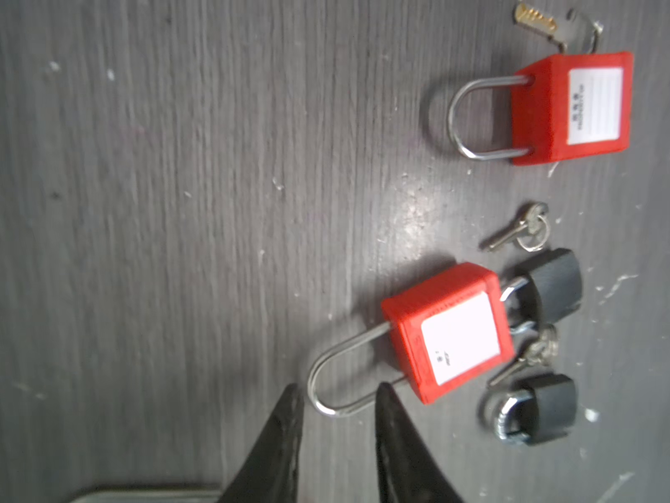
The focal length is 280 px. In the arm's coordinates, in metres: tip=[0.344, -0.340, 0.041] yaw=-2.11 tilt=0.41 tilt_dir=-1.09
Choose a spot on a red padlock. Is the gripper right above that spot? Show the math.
Red padlock: pixel (571, 93)
Going straight down, the gripper lands at: (321, 362)
Offset right in the image ≈ 0.101 m
Offset up in the image ≈ 0.102 m
Image right, in the arm's axes = (cos(yaw), sin(yaw)) = (cos(-2.11), sin(-2.11)) = (-0.513, -0.858)
Image up, in the arm's axes = (-sin(yaw), cos(yaw)) = (0.858, -0.513)
Move = offset right × image right + offset up × image up = 0.101 × (-0.513, -0.858) + 0.102 × (0.858, -0.513) = (0.036, -0.139) m
New position = tip + move = (0.344, -0.340) + (0.036, -0.139) = (0.380, -0.479) m
Length of the move = √(0.036² + (-0.139)²) = 0.144 m
Lined up (within 0.02 m)? 0.144 ≥ 0.02, so no
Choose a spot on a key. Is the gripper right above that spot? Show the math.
Key: pixel (574, 34)
Going straight down, the gripper lands at: (321, 362)
Offset right in the image ≈ 0.124 m
Offset up in the image ≈ 0.136 m
Image right, in the arm's axes = (cos(yaw), sin(yaw)) = (cos(-2.11), sin(-2.11)) = (-0.513, -0.858)
Image up, in the arm's axes = (-sin(yaw), cos(yaw)) = (0.858, -0.513)
Move = offset right × image right + offset up × image up = 0.124 × (-0.513, -0.858) + 0.136 × (0.858, -0.513) = (0.053, -0.176) m
New position = tip + move = (0.344, -0.340) + (0.053, -0.176) = (0.397, -0.516) m
Length of the move = √(0.053² + (-0.176)²) = 0.184 m
Lined up (within 0.02 m)? 0.184 ≥ 0.02, so no
